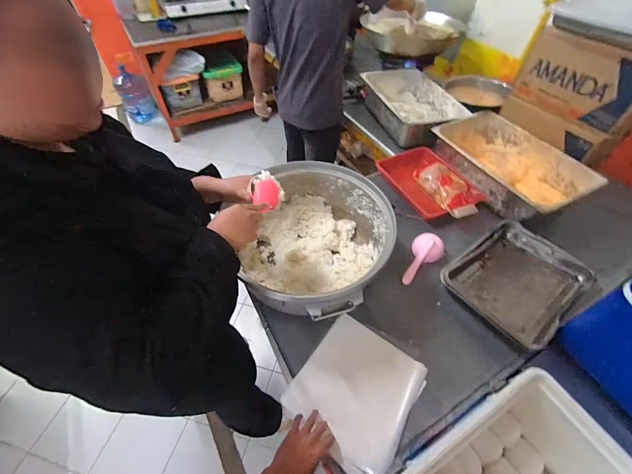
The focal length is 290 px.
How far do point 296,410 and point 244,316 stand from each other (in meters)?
1.012

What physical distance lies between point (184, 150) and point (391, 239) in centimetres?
217.8

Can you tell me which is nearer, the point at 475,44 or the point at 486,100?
the point at 486,100

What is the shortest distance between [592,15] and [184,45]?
2.329 metres

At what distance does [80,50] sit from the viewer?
396mm

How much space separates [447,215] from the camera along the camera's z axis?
3.404ft

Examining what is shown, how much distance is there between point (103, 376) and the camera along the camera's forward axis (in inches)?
22.62

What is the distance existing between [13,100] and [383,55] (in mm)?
1675

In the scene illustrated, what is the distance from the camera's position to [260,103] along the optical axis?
152.1 centimetres

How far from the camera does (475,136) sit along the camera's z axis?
1.274 meters

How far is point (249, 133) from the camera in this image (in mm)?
2697

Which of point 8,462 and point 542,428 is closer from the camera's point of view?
point 542,428

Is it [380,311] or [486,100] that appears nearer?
[380,311]

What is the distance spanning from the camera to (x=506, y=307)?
80.7cm

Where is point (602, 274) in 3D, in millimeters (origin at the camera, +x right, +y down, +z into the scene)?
(866, 112, 886)

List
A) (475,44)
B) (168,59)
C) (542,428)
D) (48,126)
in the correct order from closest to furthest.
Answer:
(48,126) < (542,428) < (475,44) < (168,59)

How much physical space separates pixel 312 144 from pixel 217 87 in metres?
1.549

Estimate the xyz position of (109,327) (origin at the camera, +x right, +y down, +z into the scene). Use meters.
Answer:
(-0.409, 0.179, 0.581)

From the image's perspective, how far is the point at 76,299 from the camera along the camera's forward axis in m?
0.526

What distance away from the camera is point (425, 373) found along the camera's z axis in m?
0.722

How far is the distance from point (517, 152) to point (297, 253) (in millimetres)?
1010

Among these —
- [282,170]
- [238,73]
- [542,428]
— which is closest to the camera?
[542,428]

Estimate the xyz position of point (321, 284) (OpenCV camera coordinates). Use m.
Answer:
(0.016, 0.134, 0.826)
